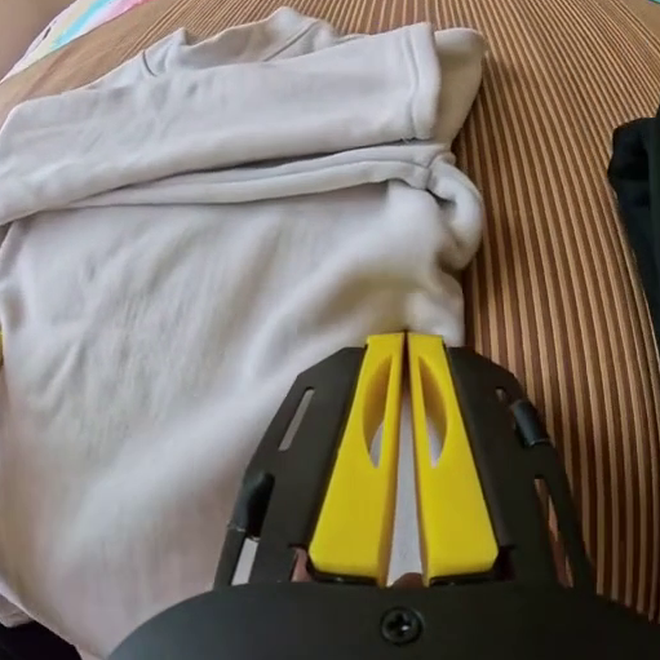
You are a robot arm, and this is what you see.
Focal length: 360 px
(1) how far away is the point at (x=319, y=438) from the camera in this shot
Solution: roughly 3.3 inches
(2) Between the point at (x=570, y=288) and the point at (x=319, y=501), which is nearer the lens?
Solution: the point at (x=319, y=501)
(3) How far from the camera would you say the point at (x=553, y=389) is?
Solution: roughly 5.3 inches
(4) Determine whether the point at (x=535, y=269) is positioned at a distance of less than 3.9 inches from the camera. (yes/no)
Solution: no
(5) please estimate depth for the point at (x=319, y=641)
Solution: roughly 1.6 inches
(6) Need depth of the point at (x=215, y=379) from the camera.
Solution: roughly 6.2 inches
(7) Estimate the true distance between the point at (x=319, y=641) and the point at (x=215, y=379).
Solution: roughly 5.1 inches
